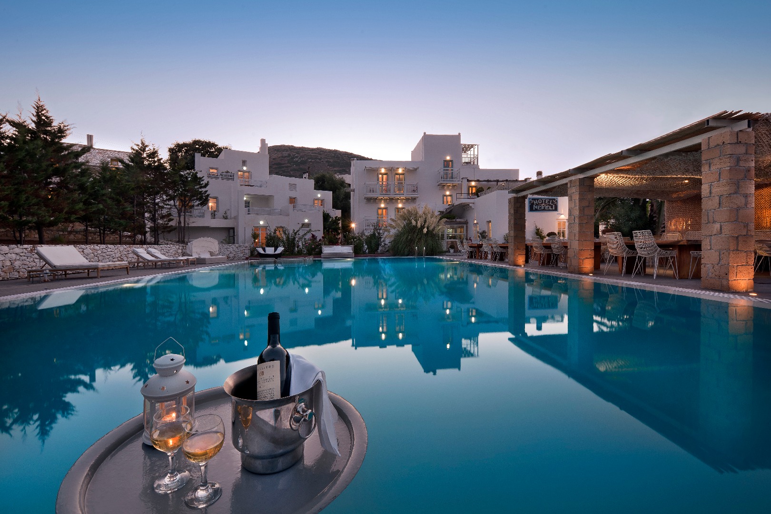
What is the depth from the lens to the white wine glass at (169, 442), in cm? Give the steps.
Edge pixels: (174, 405), (166, 493)
Actual size across the view ≈ 18.6 cm
Apparent size = √((174 - 166)² + (493 - 405)²) = 88 px
Focal length ≈ 340 px
Distance from the camera = focal length · actual size / apparent size = 340 · 18.6 / 88 = 71.9 cm
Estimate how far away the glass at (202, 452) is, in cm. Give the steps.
Edge pixels: (204, 414), (199, 508)
Actual size across the view ≈ 18.7 cm
Apparent size = √((204 - 199)² + (508 - 414)²) = 94 px
Distance from the camera = focal length · actual size / apparent size = 340 · 18.7 / 94 = 67.6 cm
